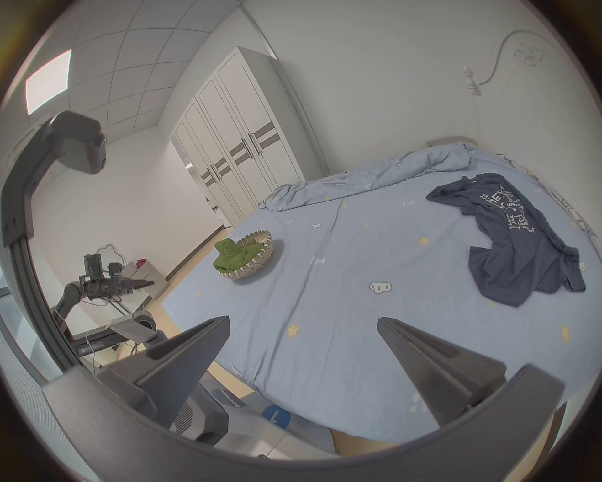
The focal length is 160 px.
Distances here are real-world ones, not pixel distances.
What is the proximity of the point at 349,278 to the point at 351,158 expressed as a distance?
1.702 metres

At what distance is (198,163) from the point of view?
195.2cm

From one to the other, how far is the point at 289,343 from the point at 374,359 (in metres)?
0.186

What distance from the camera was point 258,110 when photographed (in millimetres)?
1220

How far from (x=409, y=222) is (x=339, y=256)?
0.268 metres

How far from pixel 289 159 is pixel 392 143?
108.3cm

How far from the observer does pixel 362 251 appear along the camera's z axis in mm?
479

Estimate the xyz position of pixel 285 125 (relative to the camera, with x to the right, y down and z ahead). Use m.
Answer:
(-0.137, -1.097, 1.335)

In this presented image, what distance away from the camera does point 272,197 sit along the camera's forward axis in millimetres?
1359

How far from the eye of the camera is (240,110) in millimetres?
1270

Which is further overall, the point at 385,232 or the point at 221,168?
the point at 221,168

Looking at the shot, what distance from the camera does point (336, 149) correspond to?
5.516ft

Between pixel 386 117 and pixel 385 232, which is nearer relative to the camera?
pixel 385 232

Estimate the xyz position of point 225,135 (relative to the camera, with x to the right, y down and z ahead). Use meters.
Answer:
(-0.833, -1.176, 1.515)

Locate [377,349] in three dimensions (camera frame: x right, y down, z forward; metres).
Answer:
(0.142, 0.198, 0.245)

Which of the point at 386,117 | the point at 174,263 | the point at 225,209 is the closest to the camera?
the point at 386,117

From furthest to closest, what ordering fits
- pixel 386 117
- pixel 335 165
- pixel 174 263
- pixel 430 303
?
pixel 174 263 → pixel 335 165 → pixel 386 117 → pixel 430 303

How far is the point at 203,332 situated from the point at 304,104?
2.086 m

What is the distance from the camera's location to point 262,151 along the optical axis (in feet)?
4.907

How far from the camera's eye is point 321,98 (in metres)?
1.365

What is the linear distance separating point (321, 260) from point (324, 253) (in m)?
0.037

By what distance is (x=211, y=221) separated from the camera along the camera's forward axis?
3610 mm
